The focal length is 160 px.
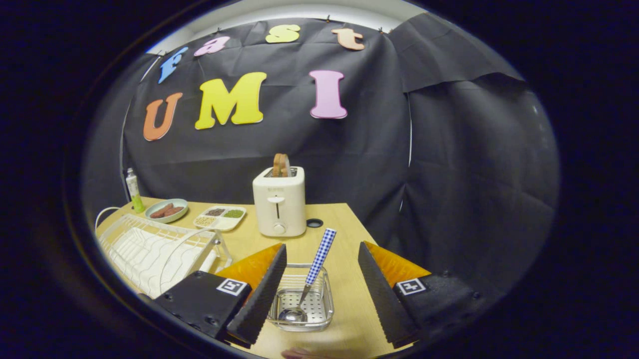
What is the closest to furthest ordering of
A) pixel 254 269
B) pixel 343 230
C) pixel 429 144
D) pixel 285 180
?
pixel 254 269 < pixel 285 180 < pixel 343 230 < pixel 429 144

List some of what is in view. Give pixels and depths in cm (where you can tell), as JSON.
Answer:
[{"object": "spoon", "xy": [314, 271], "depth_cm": 15.1}, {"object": "compartment tray", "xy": [220, 217], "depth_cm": 46.4}, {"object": "small bottle", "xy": [133, 189]}, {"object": "small clear basket", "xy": [327, 299]}, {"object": "wooden table", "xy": [349, 319]}, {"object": "white wire dish rack", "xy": [150, 249]}]

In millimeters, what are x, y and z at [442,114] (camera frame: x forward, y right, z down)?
(469, 495, -332)

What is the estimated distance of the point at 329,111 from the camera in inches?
25.11

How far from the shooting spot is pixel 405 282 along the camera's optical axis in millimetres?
65

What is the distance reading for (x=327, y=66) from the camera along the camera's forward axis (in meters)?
0.570

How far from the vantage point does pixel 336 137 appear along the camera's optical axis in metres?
0.676

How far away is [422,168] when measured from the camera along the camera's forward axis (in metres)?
0.647

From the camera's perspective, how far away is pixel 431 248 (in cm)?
54.9

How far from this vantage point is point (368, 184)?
0.748m

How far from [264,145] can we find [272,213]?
396mm

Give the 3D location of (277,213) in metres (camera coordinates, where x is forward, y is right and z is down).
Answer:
(0.364, -0.109, 0.081)

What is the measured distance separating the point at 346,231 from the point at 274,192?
9.68 inches

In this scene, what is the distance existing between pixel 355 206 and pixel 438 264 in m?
0.533

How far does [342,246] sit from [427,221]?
0.480 metres

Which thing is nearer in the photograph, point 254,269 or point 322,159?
point 254,269

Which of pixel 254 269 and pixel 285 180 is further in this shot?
pixel 285 180

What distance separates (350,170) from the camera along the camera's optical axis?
721 millimetres
